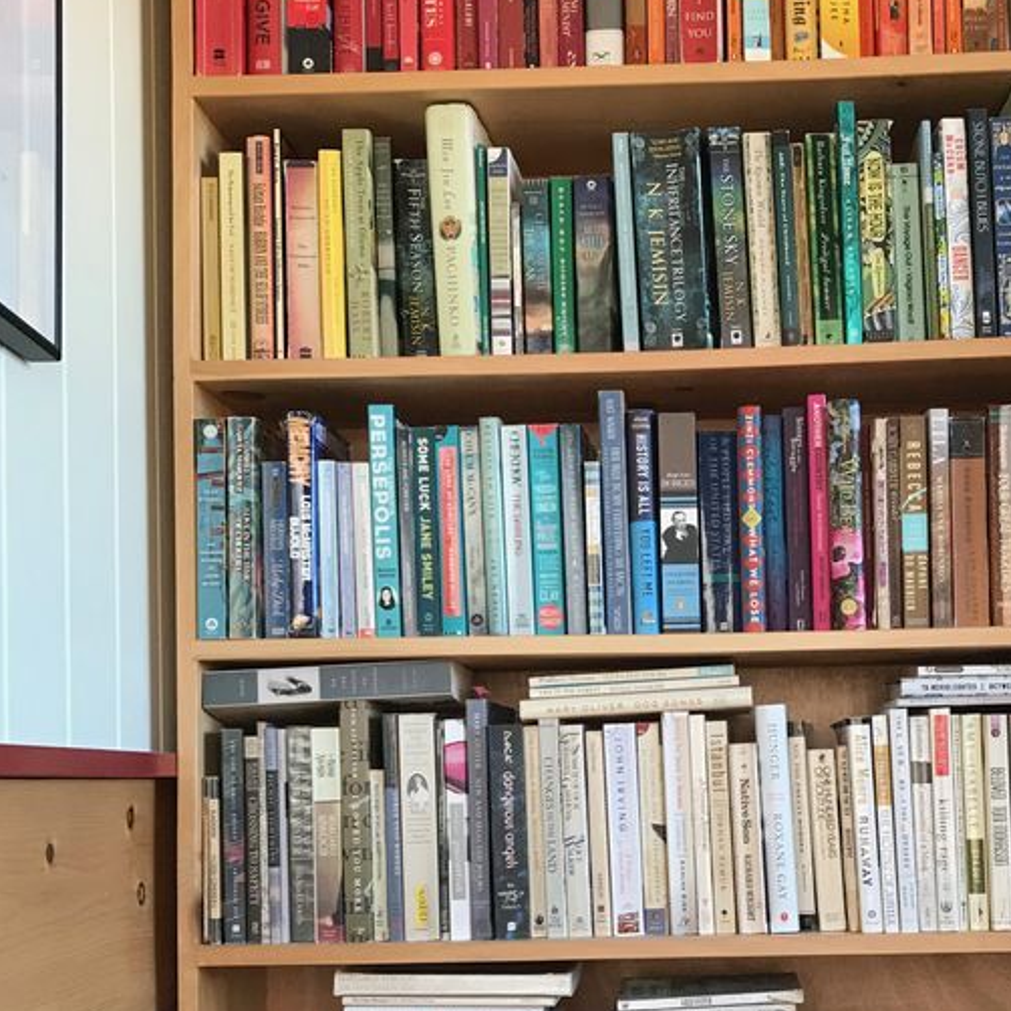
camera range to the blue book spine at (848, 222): 2.0 metres
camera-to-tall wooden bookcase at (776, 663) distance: 2.2 metres
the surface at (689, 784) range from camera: 2.0 metres
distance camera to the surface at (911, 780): 2.0 metres
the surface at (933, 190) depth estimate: 2.0 metres
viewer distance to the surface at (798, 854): 2.0 metres
